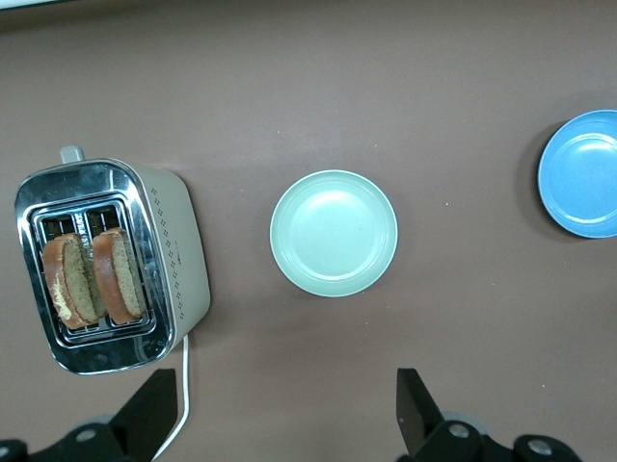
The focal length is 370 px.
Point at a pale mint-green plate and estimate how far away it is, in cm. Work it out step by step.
Pixel: (333, 226)
Opposite edges: (270, 233), (397, 233)
Span in pixels = 397 - 270 = 127 px
Actual span ≈ 19.8 cm
Distance from the camera = focal length · actual span / span in pixels = 370 · 19.8 / 127 = 57.7 cm
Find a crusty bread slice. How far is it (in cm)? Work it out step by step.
Pixel: (117, 274)
Opposite edges: (104, 231), (130, 320)
Span in pixels = √((130 - 104)² + (320 - 231)²) = 93 px
Actual span ≈ 10.0 cm
Distance from the camera = focal length · actual span / span in pixels = 370 · 10.0 / 93 = 39.8 cm
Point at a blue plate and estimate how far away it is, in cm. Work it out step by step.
Pixel: (576, 173)
Opposite edges: (577, 116), (577, 234)
Span in pixels = 234 - 116 = 118 px
Actual span ≈ 18.3 cm
Distance from the camera = focal length · actual span / span in pixels = 370 · 18.3 / 118 = 57.4 cm
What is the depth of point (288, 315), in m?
0.617
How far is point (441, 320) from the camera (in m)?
0.618
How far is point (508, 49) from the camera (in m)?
0.580
